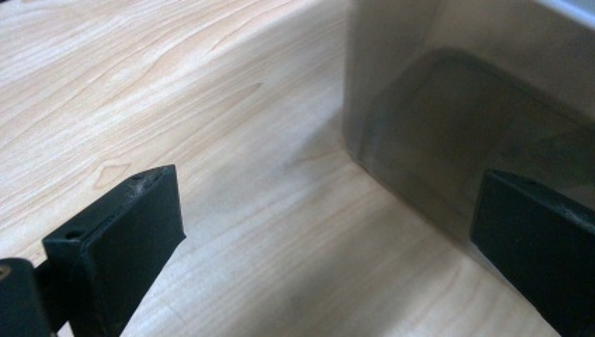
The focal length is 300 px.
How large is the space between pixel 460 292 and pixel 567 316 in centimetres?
8.2

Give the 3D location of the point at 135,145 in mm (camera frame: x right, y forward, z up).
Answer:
(-94, 176, 13)

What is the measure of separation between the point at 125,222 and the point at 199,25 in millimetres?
198

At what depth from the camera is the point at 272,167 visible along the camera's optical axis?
17.0 centimetres

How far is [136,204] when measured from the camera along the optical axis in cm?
6.9

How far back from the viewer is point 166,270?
14.4 cm

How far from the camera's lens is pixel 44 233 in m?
0.152

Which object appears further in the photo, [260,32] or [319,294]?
[260,32]

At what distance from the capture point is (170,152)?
174 millimetres

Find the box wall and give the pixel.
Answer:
[451,134]

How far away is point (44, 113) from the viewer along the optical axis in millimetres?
186

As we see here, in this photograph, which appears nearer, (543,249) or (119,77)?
(543,249)

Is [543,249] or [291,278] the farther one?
[291,278]

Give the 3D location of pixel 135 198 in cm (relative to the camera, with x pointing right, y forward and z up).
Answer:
(-3.7, 7.0, -0.7)

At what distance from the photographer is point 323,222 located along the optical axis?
0.156 m

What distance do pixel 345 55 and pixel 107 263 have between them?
19.1cm

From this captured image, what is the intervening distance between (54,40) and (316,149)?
0.206 meters

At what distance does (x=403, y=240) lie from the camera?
0.496 ft
